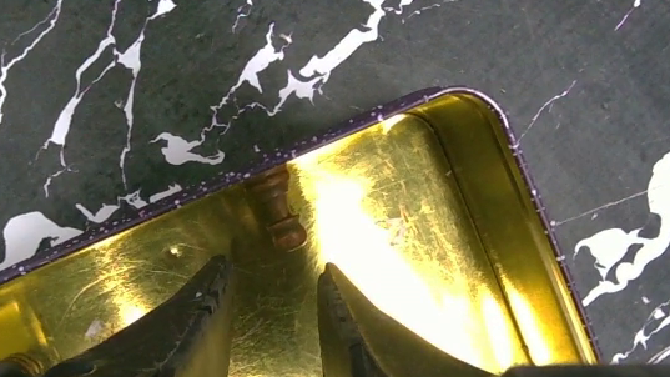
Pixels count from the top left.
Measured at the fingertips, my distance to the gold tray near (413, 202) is 2.3in.
